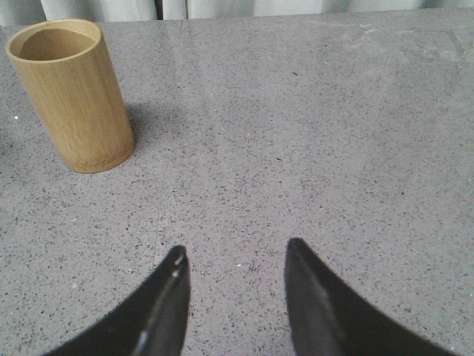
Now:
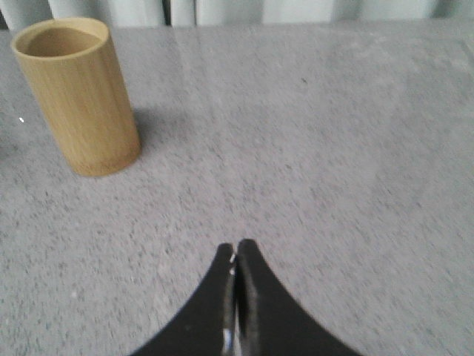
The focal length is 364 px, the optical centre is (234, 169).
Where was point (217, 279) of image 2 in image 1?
on the gripper
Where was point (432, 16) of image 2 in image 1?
[422, 7]
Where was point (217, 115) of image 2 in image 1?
[209, 109]
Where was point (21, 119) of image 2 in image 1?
[16, 117]
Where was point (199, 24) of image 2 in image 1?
[191, 17]
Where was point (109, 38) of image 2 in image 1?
[102, 39]
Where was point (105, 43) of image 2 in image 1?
[98, 44]
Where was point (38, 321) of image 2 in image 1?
[42, 312]
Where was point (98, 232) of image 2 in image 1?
[96, 226]
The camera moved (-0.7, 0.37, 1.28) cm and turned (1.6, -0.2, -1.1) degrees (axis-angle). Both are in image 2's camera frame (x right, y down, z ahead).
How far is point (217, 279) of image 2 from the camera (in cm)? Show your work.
Same point in image 1: it moves with the camera, so can't triangulate
Depth by eye ≈ 8.8 cm
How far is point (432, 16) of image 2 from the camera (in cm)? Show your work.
Same point in image 1: (422, 7)
Lens distortion: small
Corrected for the turn = (422, 7) rotated by (-1.6, 0.2, 1.1) degrees = (424, 22)
Shift in x = 424 - 432 = -8 px, too small to triangulate
Depth by eye ≈ 66.0 cm
